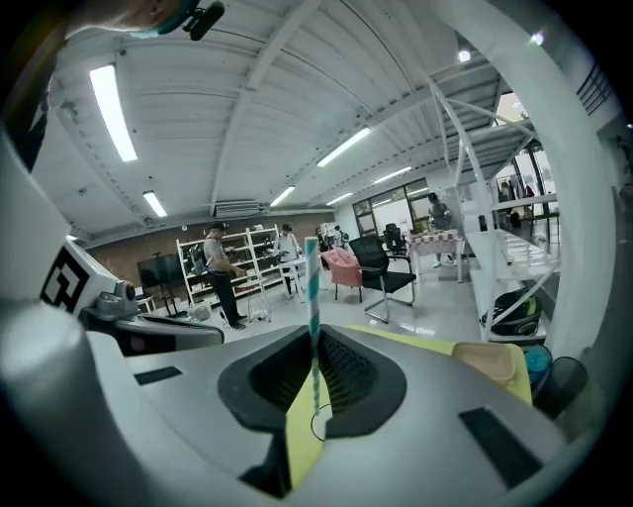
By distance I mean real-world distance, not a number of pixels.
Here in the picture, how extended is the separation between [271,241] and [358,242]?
3.802 metres

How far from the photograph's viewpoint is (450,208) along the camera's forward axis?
3.450m

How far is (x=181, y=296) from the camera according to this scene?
3304 mm

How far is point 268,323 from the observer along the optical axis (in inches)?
87.23

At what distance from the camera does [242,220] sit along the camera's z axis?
15.518 ft

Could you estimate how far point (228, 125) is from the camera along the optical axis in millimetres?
1439

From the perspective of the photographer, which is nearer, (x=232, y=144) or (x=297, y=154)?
(x=232, y=144)

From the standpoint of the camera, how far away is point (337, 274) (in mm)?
2445

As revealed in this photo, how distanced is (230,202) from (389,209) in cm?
502.0

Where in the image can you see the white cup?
(318,427)

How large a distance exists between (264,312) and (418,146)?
515.1 cm

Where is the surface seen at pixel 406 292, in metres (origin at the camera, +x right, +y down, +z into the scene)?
(1.410, 0.617, 2.058)

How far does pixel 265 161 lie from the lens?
2.739m

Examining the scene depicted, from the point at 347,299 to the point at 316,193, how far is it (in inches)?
165.11

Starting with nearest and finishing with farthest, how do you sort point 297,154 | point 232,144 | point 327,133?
point 232,144
point 327,133
point 297,154

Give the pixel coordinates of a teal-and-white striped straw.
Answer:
(314,298)

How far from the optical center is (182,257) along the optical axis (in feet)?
10.534

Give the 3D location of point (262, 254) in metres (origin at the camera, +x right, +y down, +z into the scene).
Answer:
(-1.732, 0.082, 4.775)

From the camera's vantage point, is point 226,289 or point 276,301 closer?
point 226,289
